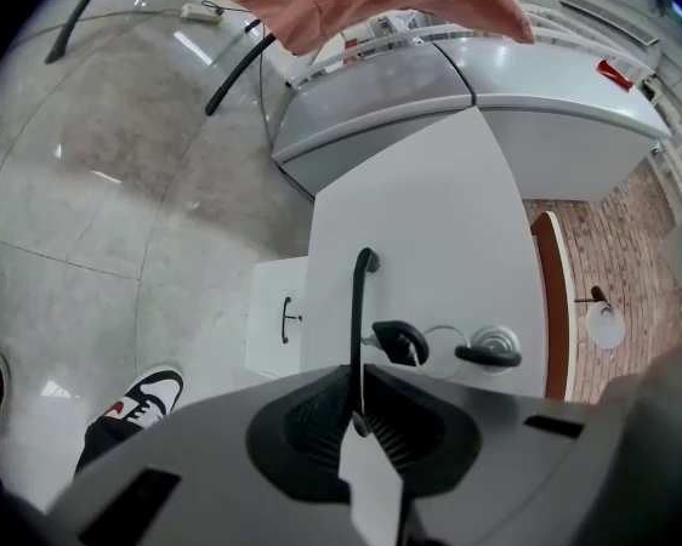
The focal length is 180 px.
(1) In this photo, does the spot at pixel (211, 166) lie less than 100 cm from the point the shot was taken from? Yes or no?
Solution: Yes
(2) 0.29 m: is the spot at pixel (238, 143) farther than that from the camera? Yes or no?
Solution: Yes
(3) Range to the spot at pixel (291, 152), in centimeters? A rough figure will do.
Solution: 58
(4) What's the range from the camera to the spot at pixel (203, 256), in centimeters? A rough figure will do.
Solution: 45
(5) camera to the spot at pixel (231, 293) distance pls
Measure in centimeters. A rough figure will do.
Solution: 51
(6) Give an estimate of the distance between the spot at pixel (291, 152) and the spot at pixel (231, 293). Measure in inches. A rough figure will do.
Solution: 20
